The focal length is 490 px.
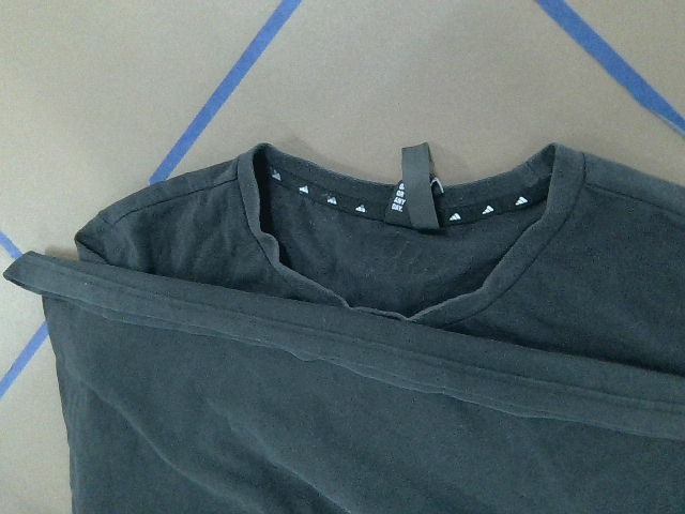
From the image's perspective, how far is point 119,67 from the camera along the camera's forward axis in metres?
0.346

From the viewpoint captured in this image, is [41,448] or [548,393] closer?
[548,393]

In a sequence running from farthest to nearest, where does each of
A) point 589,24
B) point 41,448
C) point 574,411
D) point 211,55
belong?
point 41,448, point 211,55, point 574,411, point 589,24

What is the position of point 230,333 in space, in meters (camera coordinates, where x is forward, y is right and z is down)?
(0.337, -0.077, 0.053)

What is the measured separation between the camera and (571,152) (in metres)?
0.270

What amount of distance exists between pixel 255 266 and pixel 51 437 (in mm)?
261

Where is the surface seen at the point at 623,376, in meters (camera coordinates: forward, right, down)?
(0.275, 0.155, 0.067)

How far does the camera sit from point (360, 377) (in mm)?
327

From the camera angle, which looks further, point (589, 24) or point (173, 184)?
point (173, 184)

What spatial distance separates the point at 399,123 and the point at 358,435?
0.205m

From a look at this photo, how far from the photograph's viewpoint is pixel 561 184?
272 mm

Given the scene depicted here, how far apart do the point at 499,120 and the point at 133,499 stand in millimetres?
396

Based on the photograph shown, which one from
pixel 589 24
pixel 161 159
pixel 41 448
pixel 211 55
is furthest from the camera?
pixel 41 448

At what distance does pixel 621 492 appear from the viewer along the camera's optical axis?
0.960 feet

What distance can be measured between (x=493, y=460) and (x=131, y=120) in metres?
0.336

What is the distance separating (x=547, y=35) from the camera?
0.271m

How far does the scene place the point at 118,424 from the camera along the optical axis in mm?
392

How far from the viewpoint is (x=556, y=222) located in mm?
279

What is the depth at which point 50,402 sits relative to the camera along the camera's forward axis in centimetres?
42.1

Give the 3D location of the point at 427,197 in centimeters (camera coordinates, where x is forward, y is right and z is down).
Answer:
(29.1, 4.9, -3.4)

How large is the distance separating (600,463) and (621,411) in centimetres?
4.0

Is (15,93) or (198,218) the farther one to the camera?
(15,93)

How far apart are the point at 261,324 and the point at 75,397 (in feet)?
0.625
